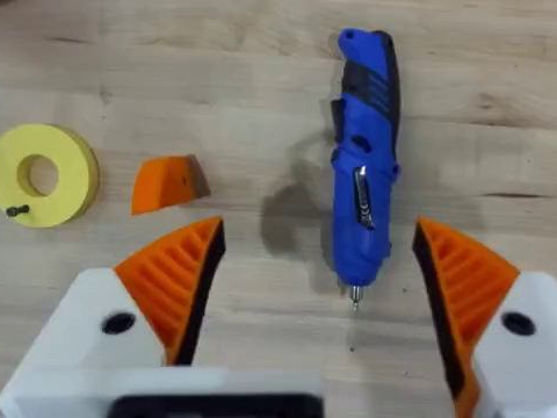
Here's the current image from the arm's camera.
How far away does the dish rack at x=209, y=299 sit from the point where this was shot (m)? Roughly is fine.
not in view
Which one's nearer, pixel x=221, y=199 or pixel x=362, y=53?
pixel x=362, y=53
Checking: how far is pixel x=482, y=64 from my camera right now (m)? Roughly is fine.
0.35
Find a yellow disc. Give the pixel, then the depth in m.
x=42, y=174, 0.39 m
